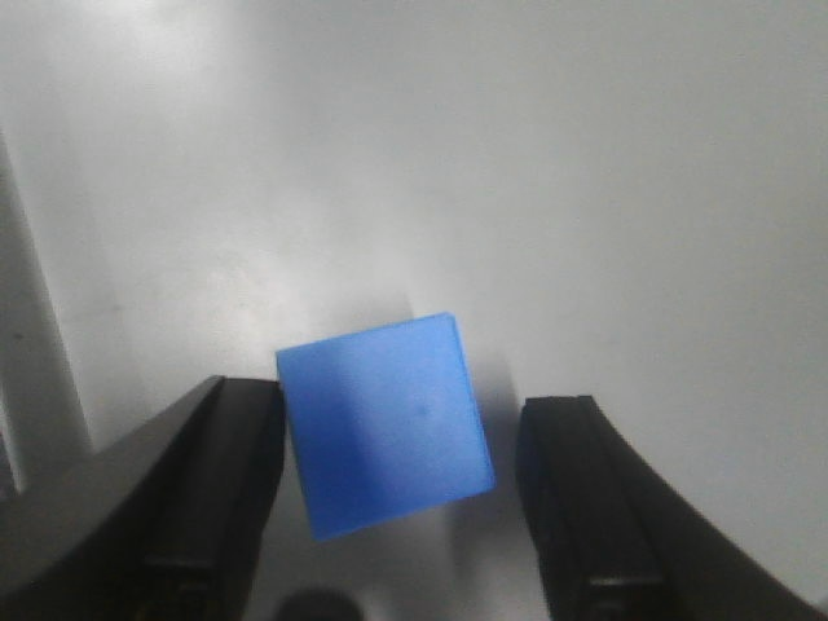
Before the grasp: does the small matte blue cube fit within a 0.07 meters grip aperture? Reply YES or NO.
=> YES
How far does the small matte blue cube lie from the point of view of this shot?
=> about 0.123 meters
